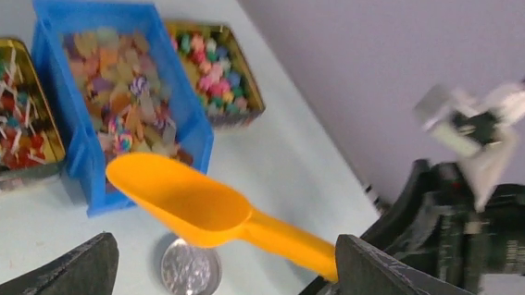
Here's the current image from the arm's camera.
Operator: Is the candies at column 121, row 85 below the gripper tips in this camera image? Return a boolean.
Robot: False.
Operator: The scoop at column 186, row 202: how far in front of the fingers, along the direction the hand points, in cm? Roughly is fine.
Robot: The scoop at column 186, row 202 is 12 cm ahead.
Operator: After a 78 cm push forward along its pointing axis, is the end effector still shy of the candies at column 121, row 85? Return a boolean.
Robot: false
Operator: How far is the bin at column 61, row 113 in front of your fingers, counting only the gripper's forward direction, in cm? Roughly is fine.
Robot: 30 cm or so.
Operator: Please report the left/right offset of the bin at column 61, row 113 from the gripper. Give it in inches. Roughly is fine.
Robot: My estimate is 8 in left.
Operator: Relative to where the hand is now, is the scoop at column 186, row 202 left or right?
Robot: Going by the photo, left.
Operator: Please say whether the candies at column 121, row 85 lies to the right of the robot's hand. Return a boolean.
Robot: false
